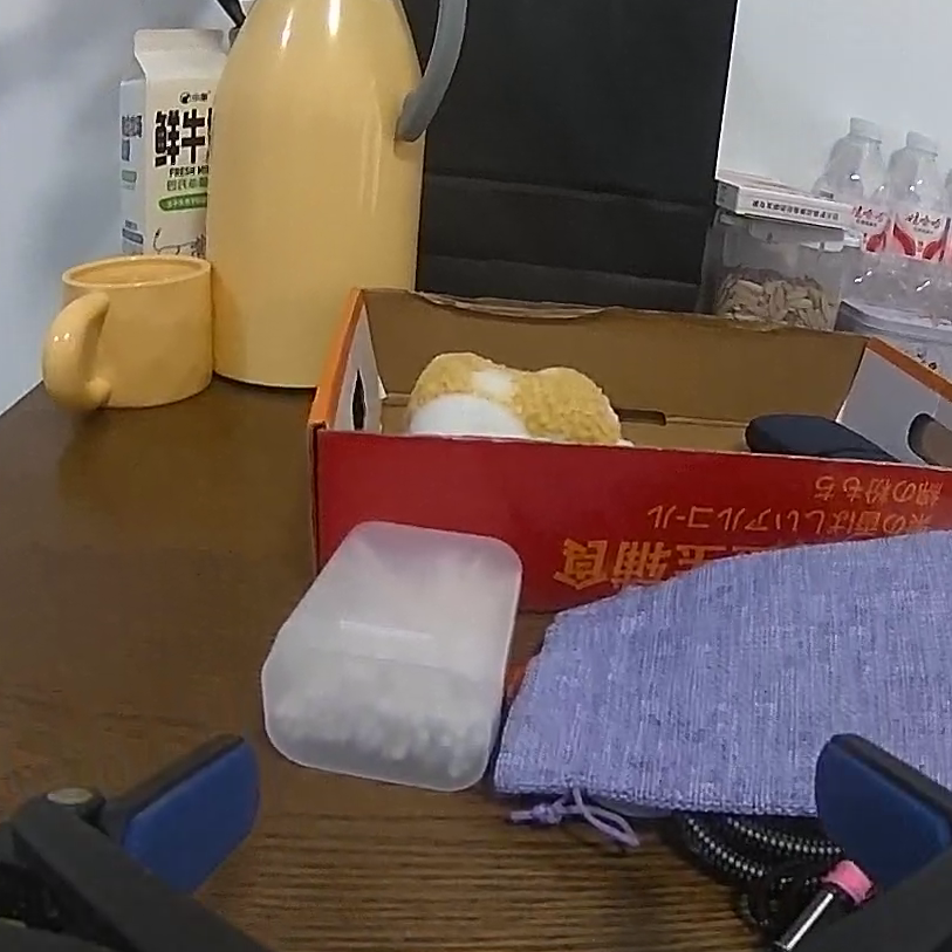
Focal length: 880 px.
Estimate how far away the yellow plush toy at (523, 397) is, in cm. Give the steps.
Actual size ≈ 9.5 cm
Edges: (413, 392), (608, 402)
Size in the image = √((608 - 413)² + (402 - 392)²) = 195 px
Depth = focal length × actual size / size in the image = 880 × 9.5 / 195 = 42.9 cm
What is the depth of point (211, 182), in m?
0.49
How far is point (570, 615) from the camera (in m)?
0.29
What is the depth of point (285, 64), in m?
0.45
